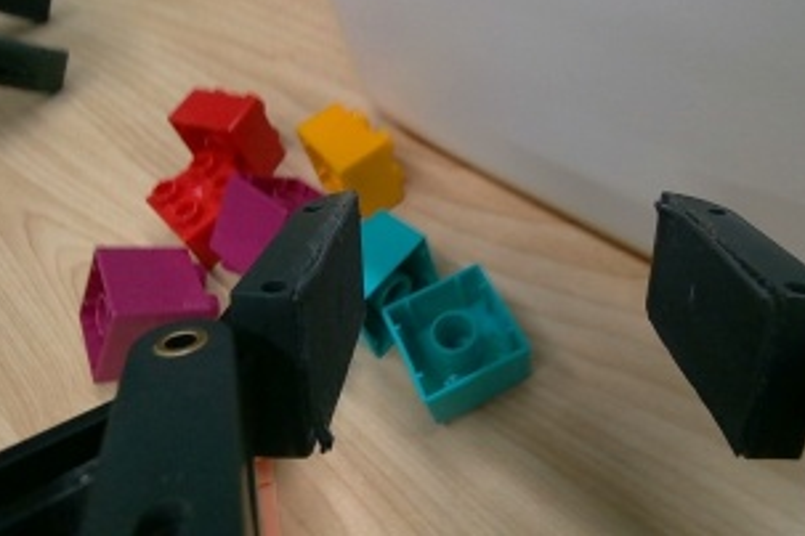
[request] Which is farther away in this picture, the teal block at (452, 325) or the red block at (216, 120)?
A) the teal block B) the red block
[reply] B) the red block
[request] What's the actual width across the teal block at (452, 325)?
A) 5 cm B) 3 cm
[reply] B) 3 cm
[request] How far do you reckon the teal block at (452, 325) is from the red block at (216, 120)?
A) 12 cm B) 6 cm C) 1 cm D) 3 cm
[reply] A) 12 cm
